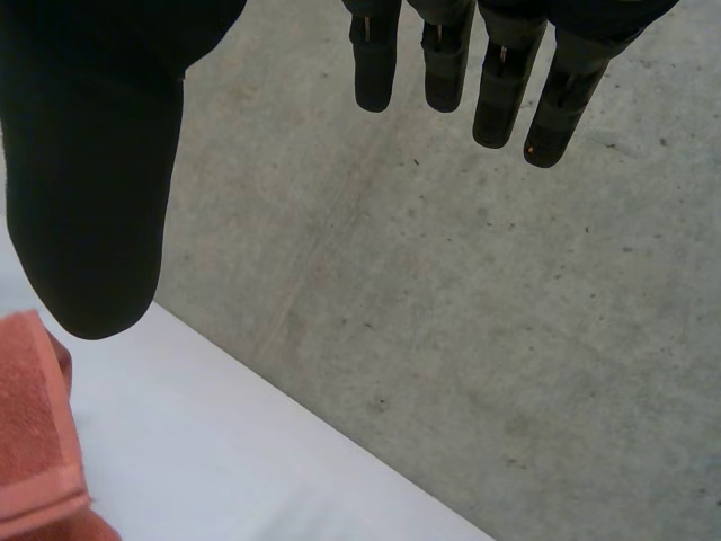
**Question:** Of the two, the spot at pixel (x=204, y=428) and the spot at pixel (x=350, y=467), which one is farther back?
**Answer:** the spot at pixel (x=350, y=467)

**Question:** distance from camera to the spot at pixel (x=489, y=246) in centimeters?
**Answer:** approx. 65.1 cm

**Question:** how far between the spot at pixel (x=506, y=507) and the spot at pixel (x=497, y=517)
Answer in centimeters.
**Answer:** approx. 2.0 cm

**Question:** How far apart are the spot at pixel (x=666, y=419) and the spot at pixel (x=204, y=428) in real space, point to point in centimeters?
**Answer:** approx. 58.9 cm

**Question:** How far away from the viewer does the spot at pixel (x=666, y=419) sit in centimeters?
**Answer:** approx. 57.9 cm

